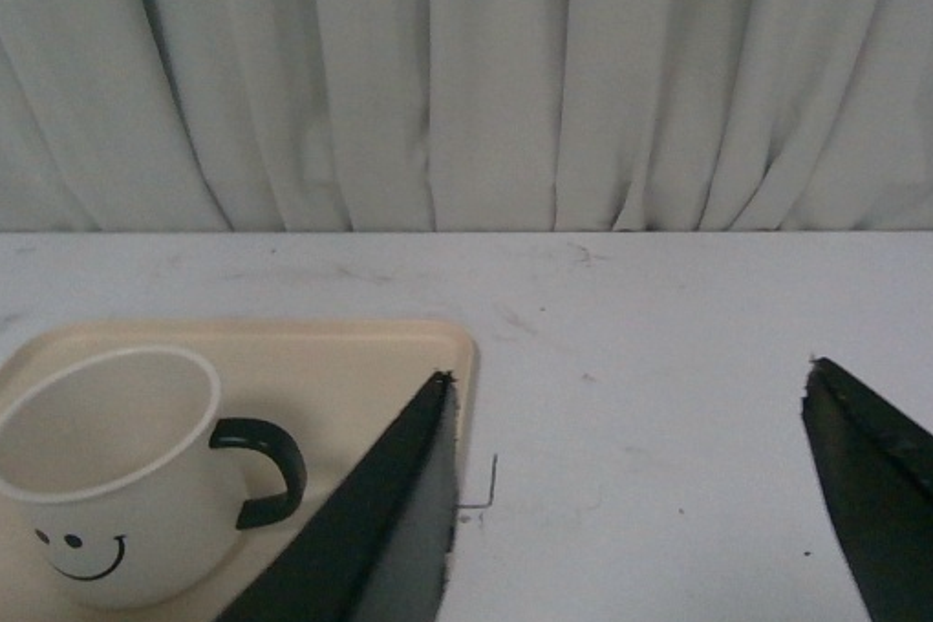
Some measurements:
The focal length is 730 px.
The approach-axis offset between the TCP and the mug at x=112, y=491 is 5in.
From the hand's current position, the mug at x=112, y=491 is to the left.
